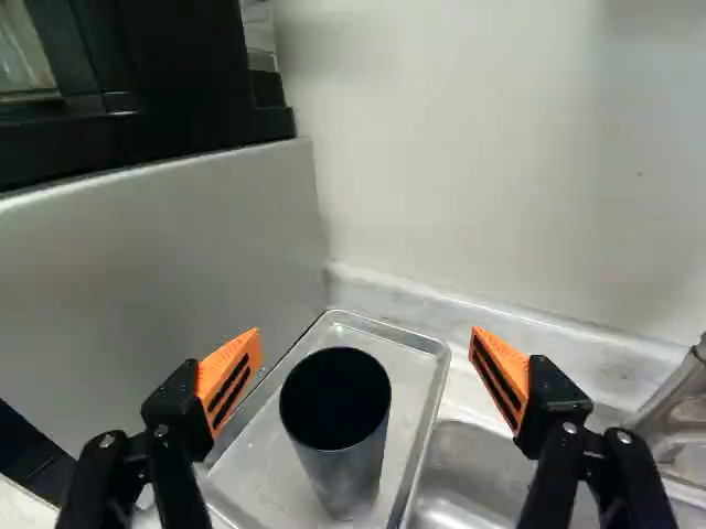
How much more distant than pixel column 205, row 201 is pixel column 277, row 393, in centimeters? 15.5 cm
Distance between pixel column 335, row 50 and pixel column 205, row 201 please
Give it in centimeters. 27.7 cm
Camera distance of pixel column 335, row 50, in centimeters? 34.6 cm
